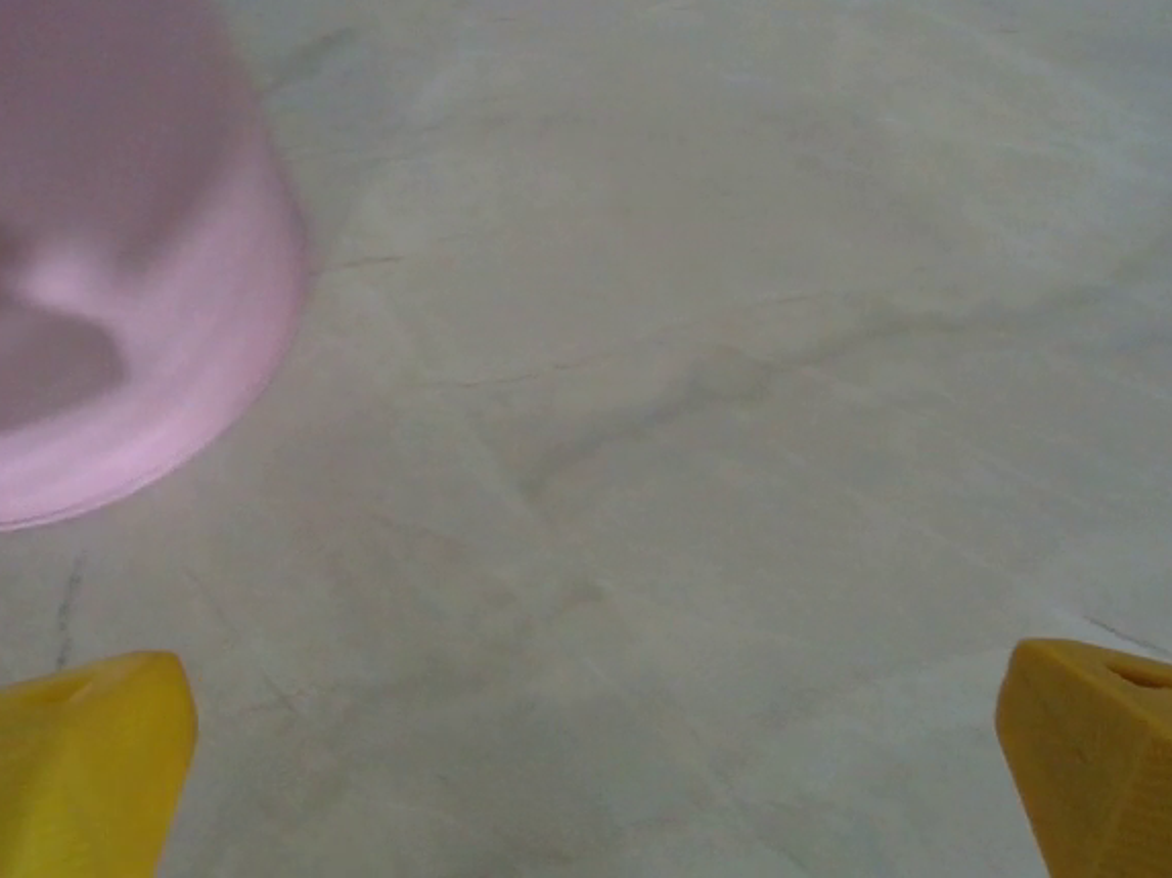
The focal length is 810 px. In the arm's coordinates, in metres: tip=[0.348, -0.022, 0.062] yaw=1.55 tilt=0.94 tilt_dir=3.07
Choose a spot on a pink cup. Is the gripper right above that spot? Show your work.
Pink cup: at (80, 285)
Where the gripper would land: (575, 728)
Error right in the image ≈ -0.070 m
Error up in the image ≈ 0.051 m
Image right, in the arm's axes = (cos(yaw), sin(yaw)) = (cos(1.55), sin(1.55)) = (0.021, 1.000)
Image up, in the arm's axes = (-sin(yaw), cos(yaw)) = (-1.000, 0.021)
Move = error right * image right + error up * image up = -0.070 * (0.021, 1.000) + 0.051 * (-1.000, 0.021) = (-0.052, -0.069) m
New position = tip + move = (0.348, -0.022) + (-0.052, -0.069) = (0.296, -0.091) m
Distance to move = sqrt((-0.052)^2 + (-0.069)^2) = 0.086 m
Lined up (within 0.02 m)? 0.086 >= 0.02, so no
